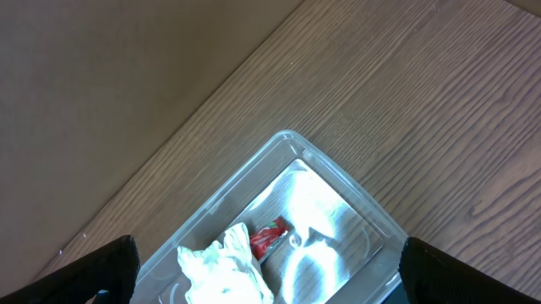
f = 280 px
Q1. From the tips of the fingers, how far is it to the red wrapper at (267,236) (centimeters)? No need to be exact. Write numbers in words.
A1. twenty-seven centimetres

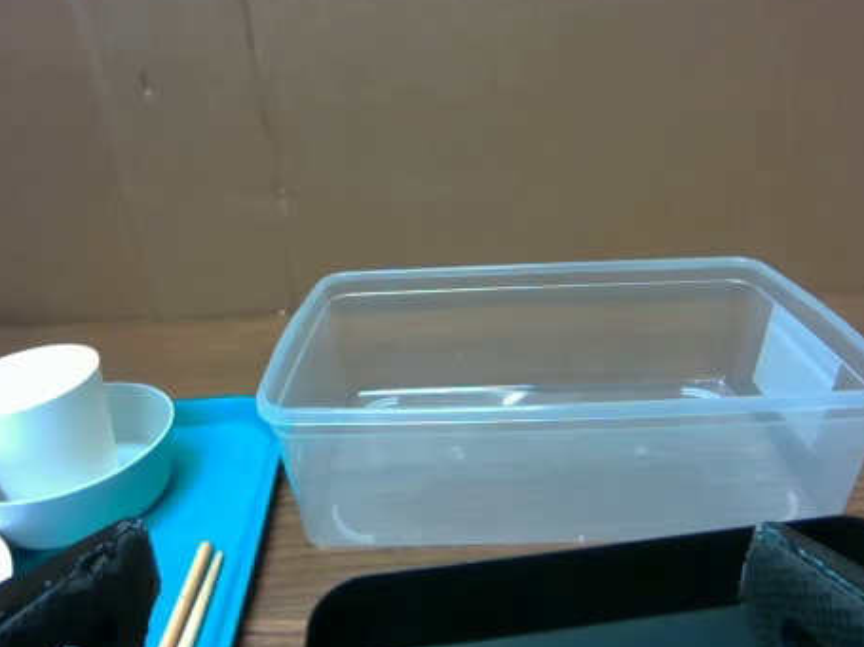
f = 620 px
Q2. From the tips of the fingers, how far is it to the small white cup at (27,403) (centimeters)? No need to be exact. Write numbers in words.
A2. thirty-five centimetres

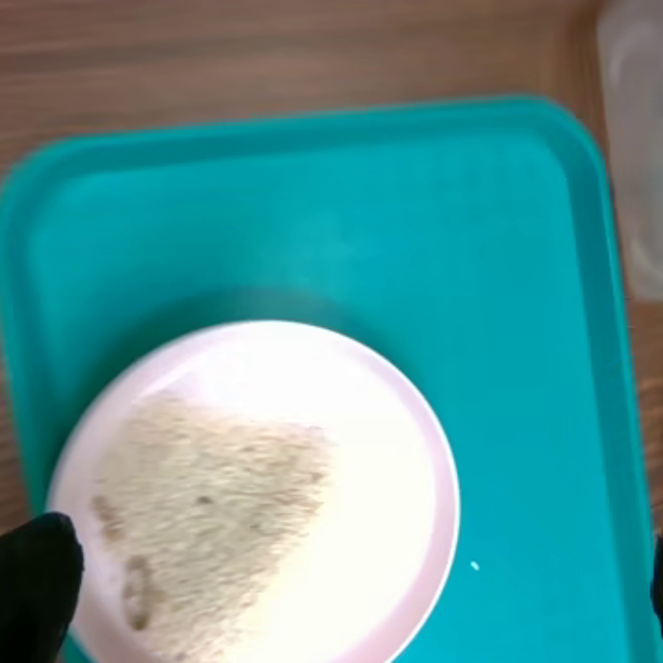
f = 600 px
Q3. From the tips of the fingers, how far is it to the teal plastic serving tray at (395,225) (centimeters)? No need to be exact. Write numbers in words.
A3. twenty-three centimetres

